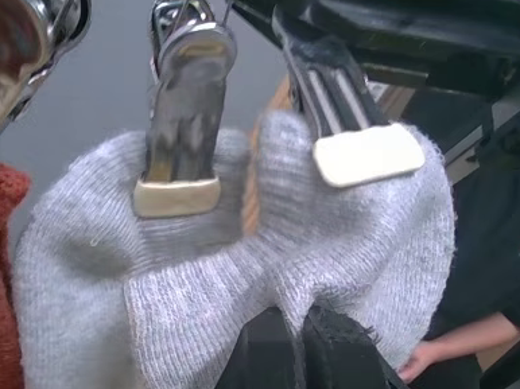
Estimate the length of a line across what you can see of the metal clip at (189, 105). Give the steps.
Physical span: about 1.5 cm
Edges: (153, 102), (223, 108)
Span in the image = sqrt((223 - 153)^2 + (108 - 102)^2) = 70 px
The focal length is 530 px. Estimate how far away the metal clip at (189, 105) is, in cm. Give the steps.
Depth = focal length * physical span / span in the image = 530 * 1.5 / 70 = 11.4 cm
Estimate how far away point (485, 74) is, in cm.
11.3
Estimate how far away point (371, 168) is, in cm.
9.6
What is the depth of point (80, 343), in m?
0.122
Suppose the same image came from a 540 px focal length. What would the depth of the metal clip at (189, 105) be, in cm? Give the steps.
Depth = focal length * physical span / span in the image = 540 * 1.5 / 70 = 11.6 cm
